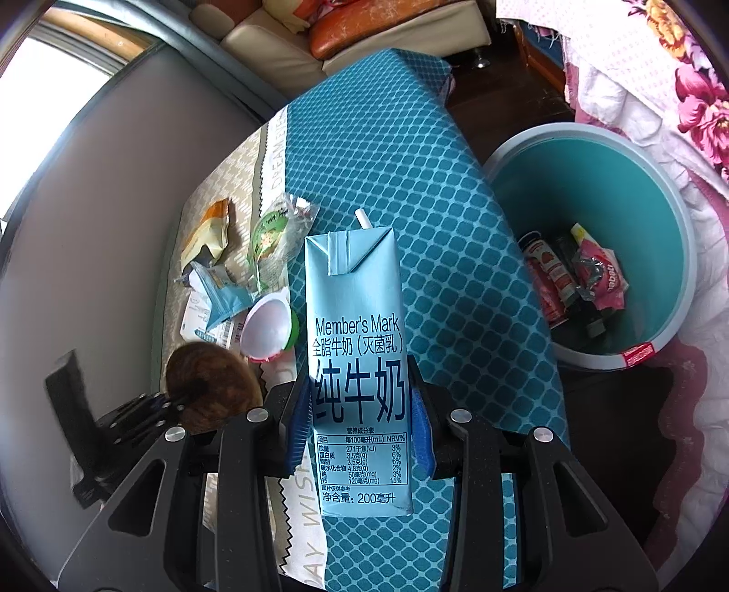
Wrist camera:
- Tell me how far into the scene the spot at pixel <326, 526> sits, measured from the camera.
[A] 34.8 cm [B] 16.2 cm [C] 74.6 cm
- B
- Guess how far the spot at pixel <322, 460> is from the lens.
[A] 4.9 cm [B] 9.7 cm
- B
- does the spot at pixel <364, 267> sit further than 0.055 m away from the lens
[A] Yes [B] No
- A
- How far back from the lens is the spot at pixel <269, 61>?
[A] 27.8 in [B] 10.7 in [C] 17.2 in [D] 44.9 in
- A
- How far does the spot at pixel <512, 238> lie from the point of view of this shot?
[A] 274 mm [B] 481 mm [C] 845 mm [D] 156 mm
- D
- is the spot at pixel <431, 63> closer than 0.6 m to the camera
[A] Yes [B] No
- A
